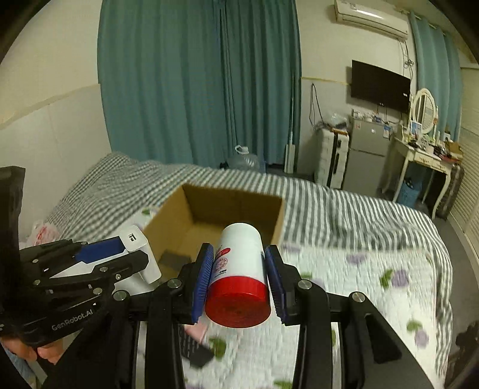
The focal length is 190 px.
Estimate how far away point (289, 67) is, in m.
1.61
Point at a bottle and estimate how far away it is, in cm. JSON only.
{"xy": [239, 269], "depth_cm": 9.3}
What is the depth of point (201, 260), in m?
0.10
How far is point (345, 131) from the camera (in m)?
1.40
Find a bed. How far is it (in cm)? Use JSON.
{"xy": [359, 284], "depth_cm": 27.3}
